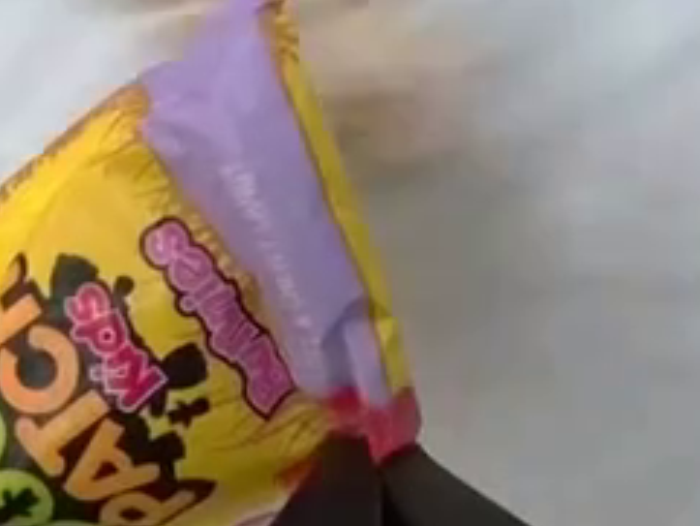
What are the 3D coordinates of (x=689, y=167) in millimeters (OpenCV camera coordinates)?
(54, -15, 156)

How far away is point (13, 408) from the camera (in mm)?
104

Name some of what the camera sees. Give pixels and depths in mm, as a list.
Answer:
- yellow packet (126,358): 103 mm

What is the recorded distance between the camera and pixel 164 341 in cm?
10.3

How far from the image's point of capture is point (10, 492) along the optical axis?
10.3 centimetres

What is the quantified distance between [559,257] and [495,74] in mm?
32

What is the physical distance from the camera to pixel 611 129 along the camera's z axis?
156mm

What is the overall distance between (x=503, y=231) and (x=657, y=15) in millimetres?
40

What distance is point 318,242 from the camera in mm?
105

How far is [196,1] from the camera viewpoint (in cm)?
15.5

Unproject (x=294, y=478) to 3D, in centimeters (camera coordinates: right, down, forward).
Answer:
(-0.6, 2.5, 10.8)

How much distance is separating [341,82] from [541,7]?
3.4 cm

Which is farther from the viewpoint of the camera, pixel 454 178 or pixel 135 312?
pixel 454 178

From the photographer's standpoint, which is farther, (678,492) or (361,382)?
(678,492)

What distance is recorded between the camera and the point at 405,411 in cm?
10.9

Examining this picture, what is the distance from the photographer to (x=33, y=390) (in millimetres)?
103

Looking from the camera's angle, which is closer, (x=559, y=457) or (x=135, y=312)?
(x=135, y=312)
